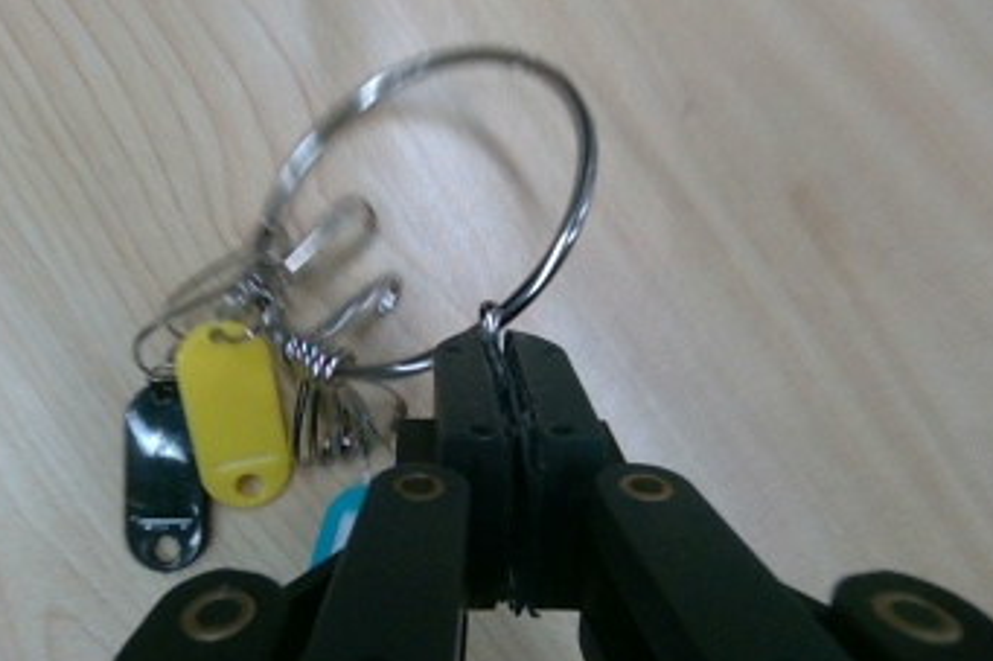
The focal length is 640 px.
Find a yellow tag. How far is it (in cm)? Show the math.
Position in the image: (228, 380)
Endpoints: (216, 325), (250, 505)
Apparent size = √((250 - 216)² + (505 - 325)²) = 183 px
True size ≈ 4.3 cm
Distance from the camera = focal length · true size / apparent size = 640 · 4.3 / 183 = 15.0 cm
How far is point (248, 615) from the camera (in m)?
0.056
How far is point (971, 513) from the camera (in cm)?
15.7
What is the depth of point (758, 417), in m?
0.159
